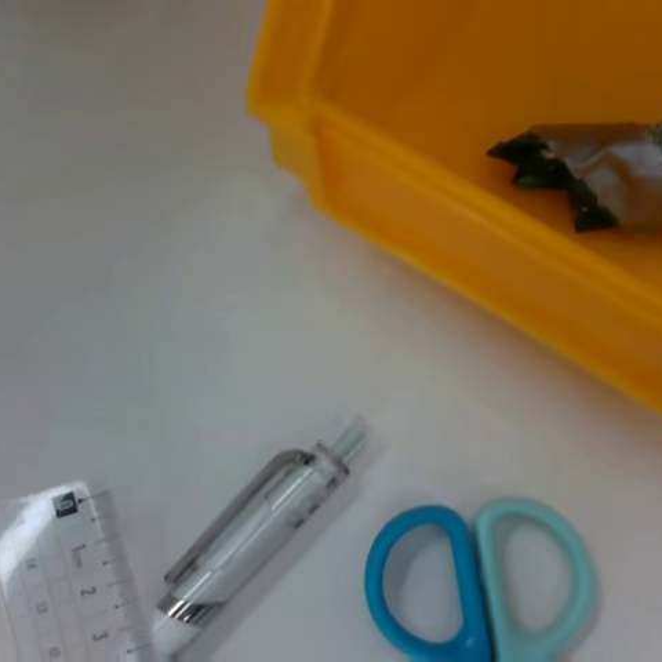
### What's the depth to the crumpled wrapper? Roughly is fine.
Approx. 21 cm.

### Report the longest visible dimension of the pen. Roughly is fine.
Approx. 7 cm.

### How about the pen, does it exceed 3 cm across?
No.

### Need depth of the ruler from the camera. Roughly is fine.
Approx. 20 cm.

